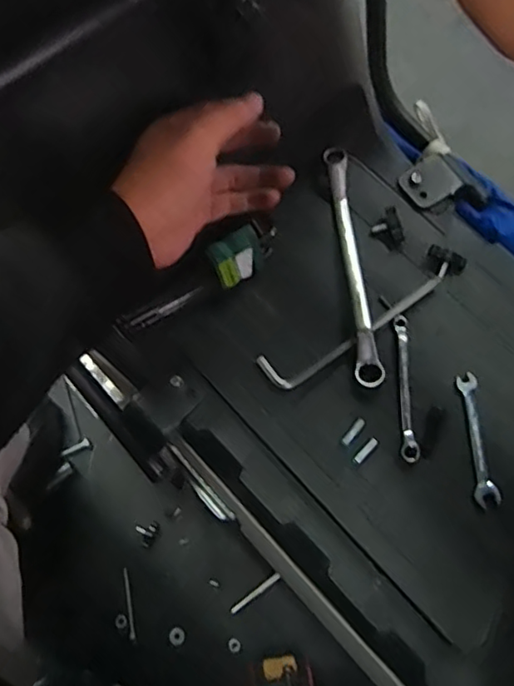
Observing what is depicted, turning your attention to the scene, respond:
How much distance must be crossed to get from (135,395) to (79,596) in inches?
16.80

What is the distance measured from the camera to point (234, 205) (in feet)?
1.552

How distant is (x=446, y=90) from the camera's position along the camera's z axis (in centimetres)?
105.3

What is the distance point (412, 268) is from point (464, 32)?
64.2cm

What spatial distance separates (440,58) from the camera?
104.3 centimetres

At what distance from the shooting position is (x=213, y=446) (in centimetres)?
55.7

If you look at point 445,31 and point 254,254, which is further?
point 445,31

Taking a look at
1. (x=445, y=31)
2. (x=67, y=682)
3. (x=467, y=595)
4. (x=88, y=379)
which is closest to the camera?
(x=467, y=595)

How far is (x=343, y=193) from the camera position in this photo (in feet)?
2.040

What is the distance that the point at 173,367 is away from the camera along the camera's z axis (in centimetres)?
56.5

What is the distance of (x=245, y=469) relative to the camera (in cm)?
54.9

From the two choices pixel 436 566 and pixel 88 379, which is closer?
pixel 436 566

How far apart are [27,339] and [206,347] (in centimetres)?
24.5

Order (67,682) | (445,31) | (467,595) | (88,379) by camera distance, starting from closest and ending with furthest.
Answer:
(467,595) → (88,379) → (67,682) → (445,31)

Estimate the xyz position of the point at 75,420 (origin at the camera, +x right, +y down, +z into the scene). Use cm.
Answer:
(-27.9, 11.8, 87.9)

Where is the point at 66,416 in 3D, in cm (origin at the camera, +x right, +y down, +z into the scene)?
(-29.0, 11.2, 87.2)

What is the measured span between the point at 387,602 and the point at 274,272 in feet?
1.064

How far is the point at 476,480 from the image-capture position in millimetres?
528

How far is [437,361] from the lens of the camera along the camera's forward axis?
1.873 ft

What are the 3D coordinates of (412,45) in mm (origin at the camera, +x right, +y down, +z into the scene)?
(271, -520, 1050)

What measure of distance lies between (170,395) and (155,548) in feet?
1.284

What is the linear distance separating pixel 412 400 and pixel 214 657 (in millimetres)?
497

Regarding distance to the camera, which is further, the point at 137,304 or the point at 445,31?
the point at 445,31
